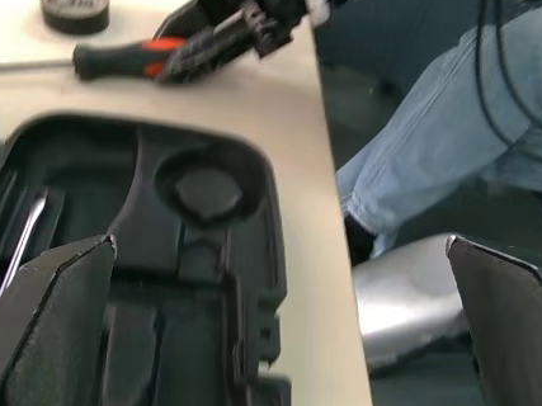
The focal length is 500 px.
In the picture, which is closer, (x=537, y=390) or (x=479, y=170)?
(x=537, y=390)

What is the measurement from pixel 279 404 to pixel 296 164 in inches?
6.70

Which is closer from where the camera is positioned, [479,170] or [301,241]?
[301,241]

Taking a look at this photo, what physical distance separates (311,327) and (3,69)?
25.9cm

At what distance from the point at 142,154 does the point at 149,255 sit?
66mm

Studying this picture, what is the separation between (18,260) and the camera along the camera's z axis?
21.8cm

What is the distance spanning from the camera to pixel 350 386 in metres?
0.23

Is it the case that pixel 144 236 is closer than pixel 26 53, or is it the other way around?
pixel 144 236

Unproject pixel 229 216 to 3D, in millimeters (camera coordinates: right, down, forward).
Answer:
(-22, 7, 262)

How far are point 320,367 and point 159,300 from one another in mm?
82

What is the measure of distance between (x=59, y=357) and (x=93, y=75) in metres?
0.30

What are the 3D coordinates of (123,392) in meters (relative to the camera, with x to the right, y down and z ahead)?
(-0.056, 0.072, 0.184)

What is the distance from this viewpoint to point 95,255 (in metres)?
0.09

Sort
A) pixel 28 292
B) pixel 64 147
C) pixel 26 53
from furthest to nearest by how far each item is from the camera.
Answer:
pixel 26 53
pixel 64 147
pixel 28 292

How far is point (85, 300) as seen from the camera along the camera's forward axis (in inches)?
3.31

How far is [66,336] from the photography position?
2.91 inches

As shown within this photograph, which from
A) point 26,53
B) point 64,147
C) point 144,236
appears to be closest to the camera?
point 144,236

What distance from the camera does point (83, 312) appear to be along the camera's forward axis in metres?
0.08

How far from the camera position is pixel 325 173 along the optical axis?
32.6 cm

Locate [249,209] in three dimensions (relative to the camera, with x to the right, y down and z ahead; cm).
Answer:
(-1.2, 0.4, 26.6)

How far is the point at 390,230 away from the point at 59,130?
2.356 feet

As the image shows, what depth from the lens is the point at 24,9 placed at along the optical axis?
0.37m

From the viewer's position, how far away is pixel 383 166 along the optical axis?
86.8 cm
